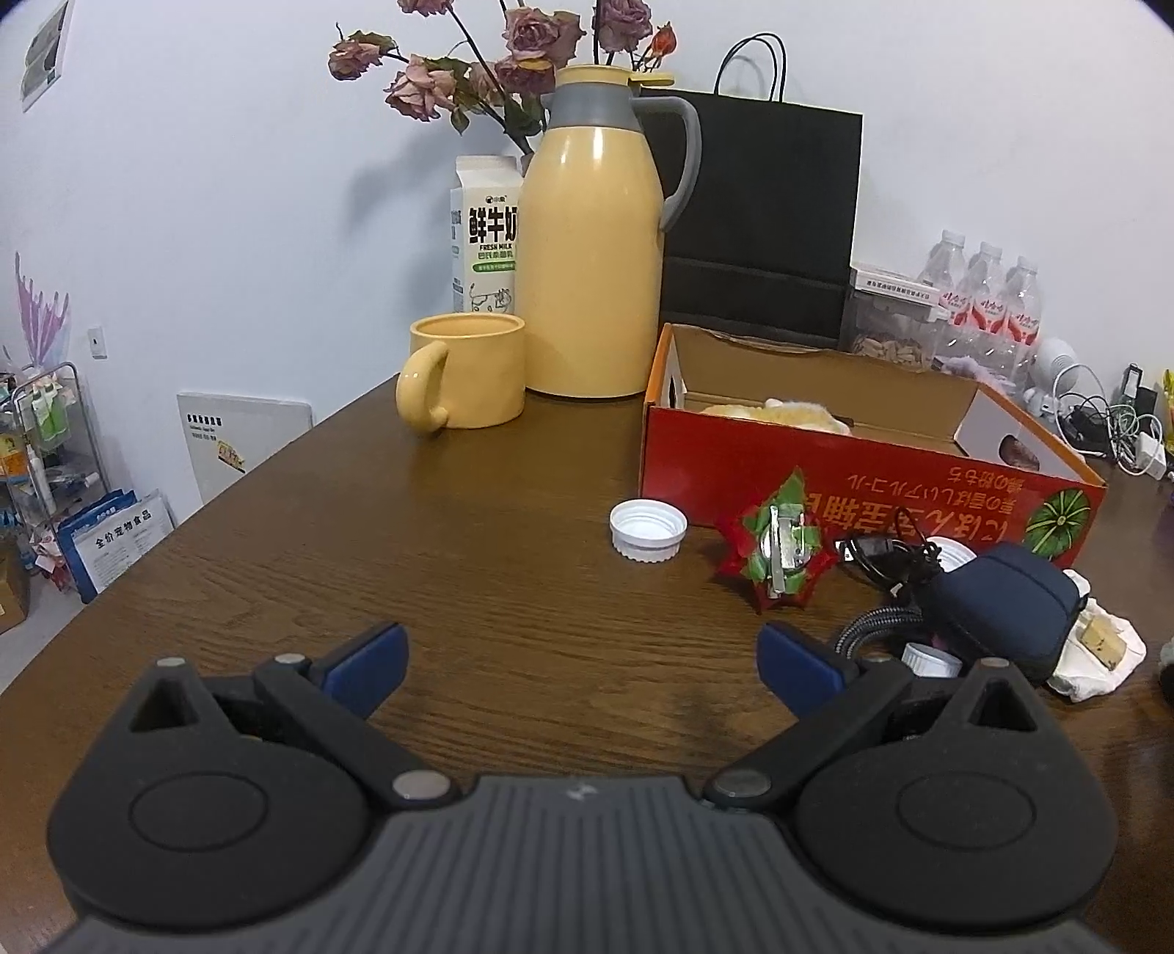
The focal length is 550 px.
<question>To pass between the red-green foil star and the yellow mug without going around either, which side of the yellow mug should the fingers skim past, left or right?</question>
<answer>Right.</answer>
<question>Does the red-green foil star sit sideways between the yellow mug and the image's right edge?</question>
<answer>Yes.</answer>
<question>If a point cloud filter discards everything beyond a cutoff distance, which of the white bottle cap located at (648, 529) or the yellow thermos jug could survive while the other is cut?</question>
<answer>The white bottle cap.</answer>
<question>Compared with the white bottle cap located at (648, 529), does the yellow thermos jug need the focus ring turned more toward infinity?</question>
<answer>Yes.</answer>
